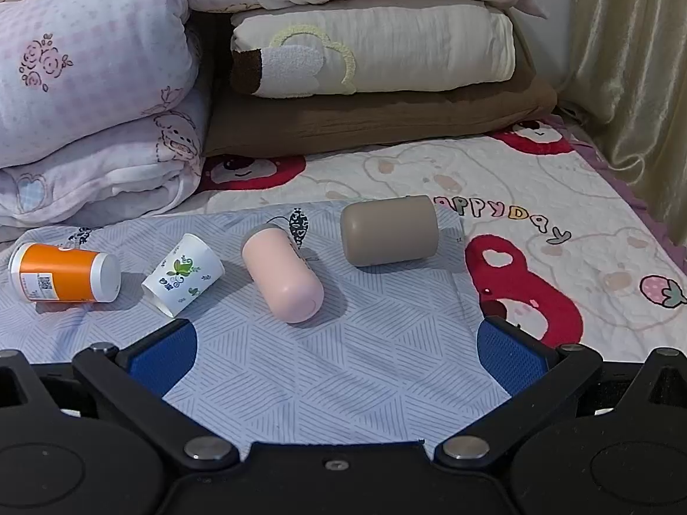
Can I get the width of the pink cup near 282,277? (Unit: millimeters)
Around 59 mm across.
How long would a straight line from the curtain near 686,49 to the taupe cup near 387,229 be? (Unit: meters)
Close to 0.849 m.
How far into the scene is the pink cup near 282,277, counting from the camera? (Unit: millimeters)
It's about 437 mm away.
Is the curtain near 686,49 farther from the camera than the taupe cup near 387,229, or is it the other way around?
The curtain.
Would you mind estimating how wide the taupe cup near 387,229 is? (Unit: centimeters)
I'd estimate 7.3 cm.
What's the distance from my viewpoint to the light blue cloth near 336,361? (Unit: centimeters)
The camera is 41.8 cm from the light blue cloth near 336,361.
